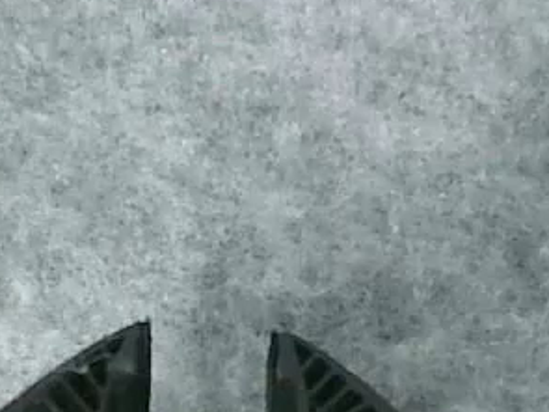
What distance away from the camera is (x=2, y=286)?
15.2cm

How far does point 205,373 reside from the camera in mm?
151

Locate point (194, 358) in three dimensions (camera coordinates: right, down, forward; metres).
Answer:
(-0.014, 0.028, 0.151)

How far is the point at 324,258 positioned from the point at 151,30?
0.053 metres

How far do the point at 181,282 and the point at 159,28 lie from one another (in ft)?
0.156

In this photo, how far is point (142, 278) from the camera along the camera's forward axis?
0.153 metres

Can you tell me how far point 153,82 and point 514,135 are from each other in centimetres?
6.6

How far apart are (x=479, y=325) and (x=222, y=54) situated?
6.7cm

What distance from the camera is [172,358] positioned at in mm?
151

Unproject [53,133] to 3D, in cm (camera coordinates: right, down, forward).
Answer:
(-4.1, -1.4, 15.6)

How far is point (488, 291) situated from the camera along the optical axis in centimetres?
15.2

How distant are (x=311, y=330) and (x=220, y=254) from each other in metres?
0.021

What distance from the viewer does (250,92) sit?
0.156 m

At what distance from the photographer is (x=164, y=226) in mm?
154

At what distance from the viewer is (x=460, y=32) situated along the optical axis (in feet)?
0.516

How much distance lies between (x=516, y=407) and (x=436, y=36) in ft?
0.221

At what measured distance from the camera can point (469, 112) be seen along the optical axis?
15.6 cm

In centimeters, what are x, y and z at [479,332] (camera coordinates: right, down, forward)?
(3.6, 2.2, 15.1)
